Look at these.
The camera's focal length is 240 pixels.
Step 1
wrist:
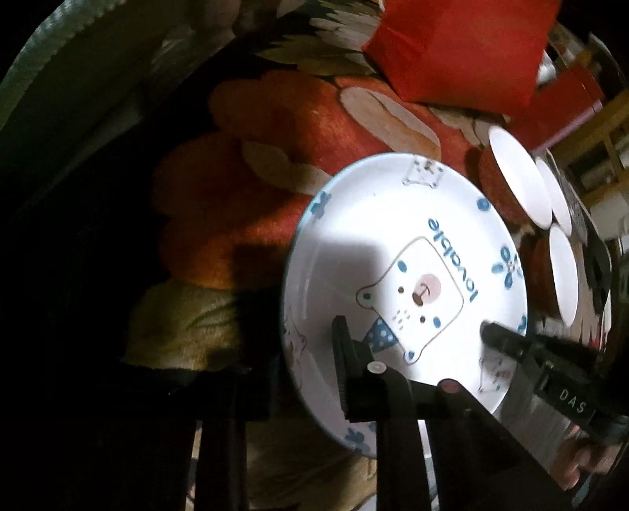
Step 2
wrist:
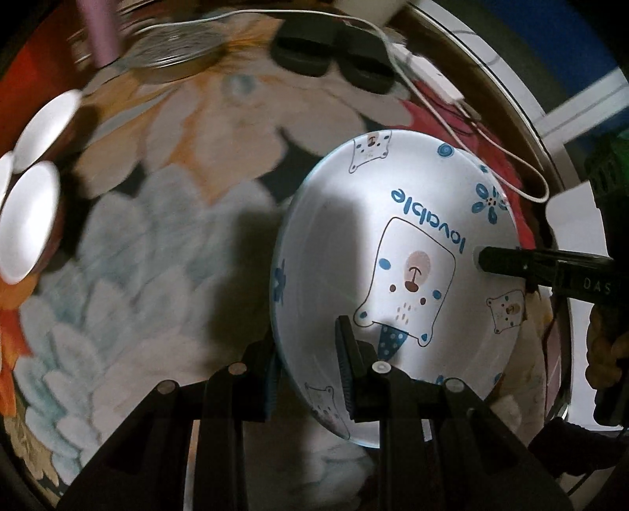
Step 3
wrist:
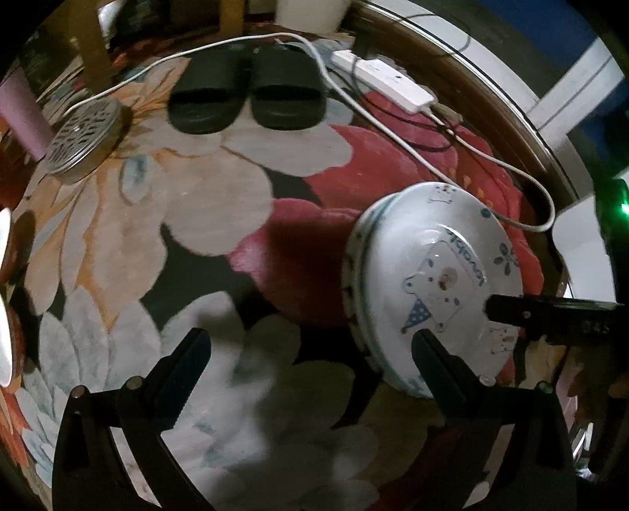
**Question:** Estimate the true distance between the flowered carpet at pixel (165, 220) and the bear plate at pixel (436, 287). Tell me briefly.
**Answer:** 253 millimeters

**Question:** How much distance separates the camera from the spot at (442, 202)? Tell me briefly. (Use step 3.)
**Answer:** Maybe 201 millimeters.

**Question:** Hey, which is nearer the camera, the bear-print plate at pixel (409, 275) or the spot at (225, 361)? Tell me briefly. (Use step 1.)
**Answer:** Looks like the spot at (225, 361).

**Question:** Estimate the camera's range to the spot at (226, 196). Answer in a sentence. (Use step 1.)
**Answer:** The depth is 140 millimeters.

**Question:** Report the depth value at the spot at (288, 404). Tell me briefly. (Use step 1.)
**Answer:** Approximately 120 millimeters.

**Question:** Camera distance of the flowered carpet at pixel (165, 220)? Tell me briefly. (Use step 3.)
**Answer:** About 192 millimeters from the camera.

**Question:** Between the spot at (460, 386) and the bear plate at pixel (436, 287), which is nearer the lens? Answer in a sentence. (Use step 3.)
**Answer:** The spot at (460, 386) is nearer.

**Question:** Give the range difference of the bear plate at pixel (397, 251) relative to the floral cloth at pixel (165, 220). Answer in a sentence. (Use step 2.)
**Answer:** I'd say -36 millimeters.

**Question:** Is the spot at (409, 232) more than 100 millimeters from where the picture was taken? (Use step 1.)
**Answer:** Yes

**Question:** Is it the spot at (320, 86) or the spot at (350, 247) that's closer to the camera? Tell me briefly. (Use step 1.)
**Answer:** The spot at (350, 247).

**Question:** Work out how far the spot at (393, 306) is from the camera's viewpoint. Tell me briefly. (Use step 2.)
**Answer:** 133 millimeters from the camera.

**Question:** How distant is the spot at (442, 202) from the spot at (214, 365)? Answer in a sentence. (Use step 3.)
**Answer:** My estimate is 243 millimeters.

